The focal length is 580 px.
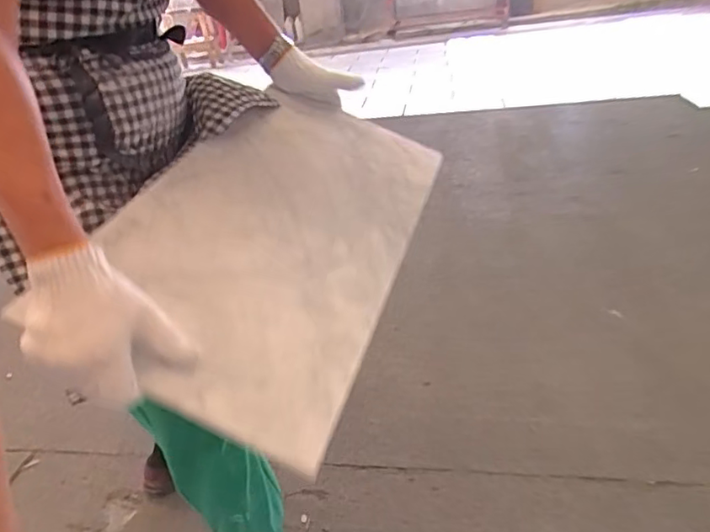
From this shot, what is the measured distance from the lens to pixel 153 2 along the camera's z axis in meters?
0.723

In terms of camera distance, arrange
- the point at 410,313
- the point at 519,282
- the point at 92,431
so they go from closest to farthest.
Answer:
the point at 92,431, the point at 410,313, the point at 519,282

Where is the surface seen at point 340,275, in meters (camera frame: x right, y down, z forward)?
(-0.017, 0.011, 0.663)

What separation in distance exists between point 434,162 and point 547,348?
0.822 meters

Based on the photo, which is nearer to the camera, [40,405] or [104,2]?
[104,2]

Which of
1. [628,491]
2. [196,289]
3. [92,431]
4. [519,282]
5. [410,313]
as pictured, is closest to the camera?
[196,289]

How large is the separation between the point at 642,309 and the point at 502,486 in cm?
78.8

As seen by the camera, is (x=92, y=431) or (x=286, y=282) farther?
(x=92, y=431)

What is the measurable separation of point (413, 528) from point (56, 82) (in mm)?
945

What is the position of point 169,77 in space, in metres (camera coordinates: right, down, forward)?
(-0.245, -0.249, 0.748)

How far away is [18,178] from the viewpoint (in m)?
0.452

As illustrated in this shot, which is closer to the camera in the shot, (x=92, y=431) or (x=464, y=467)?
(x=464, y=467)

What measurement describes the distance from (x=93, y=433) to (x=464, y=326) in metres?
1.014

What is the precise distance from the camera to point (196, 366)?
0.505 metres

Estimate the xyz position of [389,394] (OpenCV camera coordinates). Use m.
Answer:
(0.082, 0.309, 1.393)

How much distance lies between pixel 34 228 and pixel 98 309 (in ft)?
0.285

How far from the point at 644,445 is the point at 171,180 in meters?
1.079

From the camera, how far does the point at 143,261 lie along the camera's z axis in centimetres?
57.6

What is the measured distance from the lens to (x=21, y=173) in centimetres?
45.1

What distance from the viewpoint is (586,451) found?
1.201 m

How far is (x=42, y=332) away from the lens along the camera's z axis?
1.494ft

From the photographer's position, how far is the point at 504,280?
6.226 feet

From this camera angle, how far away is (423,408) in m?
1.357
